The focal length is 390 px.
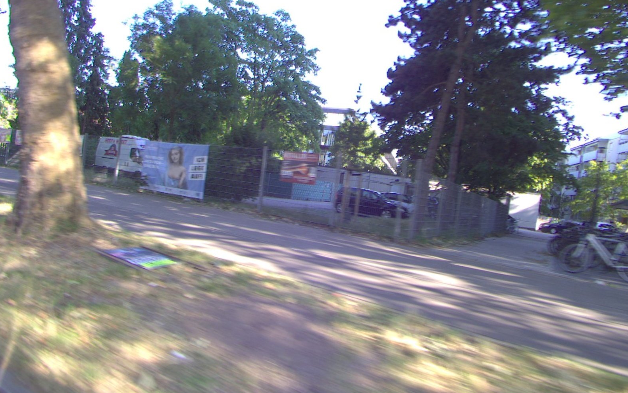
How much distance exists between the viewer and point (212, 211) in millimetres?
11522

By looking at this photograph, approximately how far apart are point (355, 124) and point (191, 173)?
18.8 feet

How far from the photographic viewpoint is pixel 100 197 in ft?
38.2

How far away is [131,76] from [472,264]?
588 inches

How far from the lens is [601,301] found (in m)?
5.79

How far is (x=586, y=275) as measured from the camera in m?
8.61

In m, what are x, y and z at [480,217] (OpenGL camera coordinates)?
(7.68, -0.94, -18.06)

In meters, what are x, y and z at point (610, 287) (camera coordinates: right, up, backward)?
(5.37, -1.58, -7.08)

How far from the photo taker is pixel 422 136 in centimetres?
2583

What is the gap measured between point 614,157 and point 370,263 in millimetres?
70207

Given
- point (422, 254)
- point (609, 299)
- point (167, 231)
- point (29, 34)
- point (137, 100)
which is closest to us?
point (29, 34)

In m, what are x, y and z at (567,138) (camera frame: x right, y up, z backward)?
(17.57, 3.84, -27.11)

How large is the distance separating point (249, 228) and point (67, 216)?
4.08 meters

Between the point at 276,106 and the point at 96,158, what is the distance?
15.1 metres

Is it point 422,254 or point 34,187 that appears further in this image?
point 422,254

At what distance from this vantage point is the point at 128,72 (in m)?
16.3

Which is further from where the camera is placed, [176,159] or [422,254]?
[176,159]

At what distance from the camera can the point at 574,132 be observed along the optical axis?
26194 mm

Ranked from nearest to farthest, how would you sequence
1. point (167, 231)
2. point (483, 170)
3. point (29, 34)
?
point (29, 34)
point (167, 231)
point (483, 170)

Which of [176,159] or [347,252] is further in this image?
[176,159]

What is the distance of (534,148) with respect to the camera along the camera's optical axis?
18569 mm

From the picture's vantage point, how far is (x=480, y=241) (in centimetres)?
1574

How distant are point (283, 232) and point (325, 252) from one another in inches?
78.4
